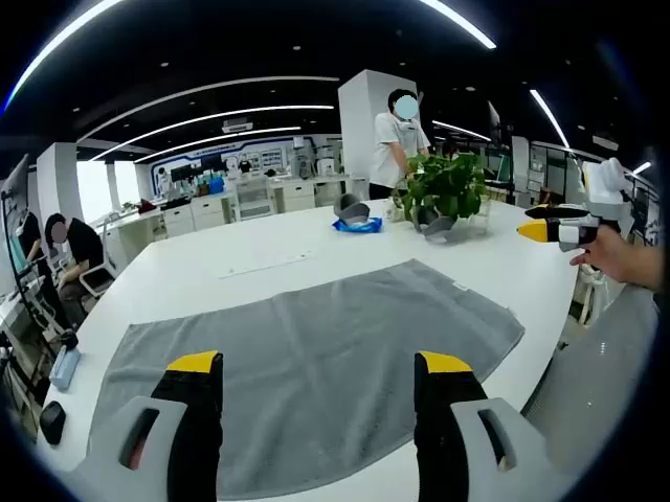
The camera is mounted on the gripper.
distance from camera to the surface at [277, 140]: 225.7 inches
camera proximity the surface at [149, 267] vs the surface at [358, 352]: the surface at [358, 352]
real distance the gray towel at [313, 345] to the surface at [358, 352]: 2.6 inches
the surface at [277, 140] distance from the surface at [271, 218]: 226.0 inches
the gray towel at [313, 345] depth (from camera): 12.0 inches
the surface at [247, 154] camera distance: 219.4 inches
the surface at [152, 172] / the surface at [149, 267] distance: 276.6 inches
